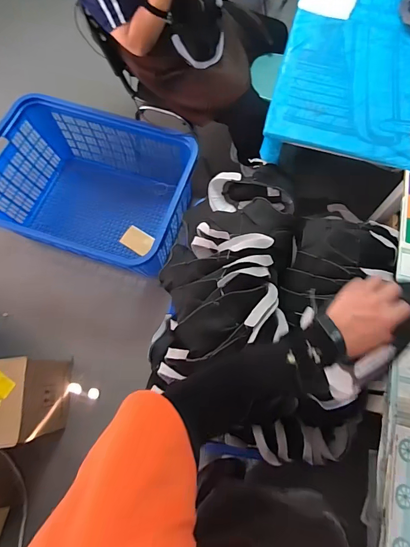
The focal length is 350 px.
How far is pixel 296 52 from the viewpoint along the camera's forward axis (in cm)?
103.7

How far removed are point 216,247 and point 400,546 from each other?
2.477 feet

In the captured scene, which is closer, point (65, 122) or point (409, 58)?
point (409, 58)

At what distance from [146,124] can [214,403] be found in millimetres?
1178

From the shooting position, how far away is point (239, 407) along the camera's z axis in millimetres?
1045

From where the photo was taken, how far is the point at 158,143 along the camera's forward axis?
153.8cm

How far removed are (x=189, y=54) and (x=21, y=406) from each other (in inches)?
51.28

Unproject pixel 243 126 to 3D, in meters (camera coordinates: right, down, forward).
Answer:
(0.173, -0.639, 1.430)

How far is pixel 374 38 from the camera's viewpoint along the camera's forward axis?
3.478ft

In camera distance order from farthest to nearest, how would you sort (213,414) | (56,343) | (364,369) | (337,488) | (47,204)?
(47,204), (56,343), (337,488), (213,414), (364,369)

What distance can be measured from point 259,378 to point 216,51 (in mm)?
1147

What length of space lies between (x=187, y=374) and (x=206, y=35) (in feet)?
3.70

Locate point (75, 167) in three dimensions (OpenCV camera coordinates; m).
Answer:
(-0.640, -0.554, 1.784)

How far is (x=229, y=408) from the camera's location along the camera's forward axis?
41.77 inches

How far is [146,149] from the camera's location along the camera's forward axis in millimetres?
1651

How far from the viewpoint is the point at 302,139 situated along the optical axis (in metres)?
0.97

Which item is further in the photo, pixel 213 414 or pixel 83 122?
pixel 83 122

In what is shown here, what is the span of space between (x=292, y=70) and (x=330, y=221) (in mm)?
511

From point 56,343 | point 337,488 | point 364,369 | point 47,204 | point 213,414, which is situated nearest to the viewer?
point 364,369

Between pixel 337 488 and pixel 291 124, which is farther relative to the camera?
pixel 337 488

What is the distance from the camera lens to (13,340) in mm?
1738

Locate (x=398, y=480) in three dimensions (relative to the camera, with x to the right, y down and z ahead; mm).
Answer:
(393, 402, 744)

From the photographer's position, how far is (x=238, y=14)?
4.326ft
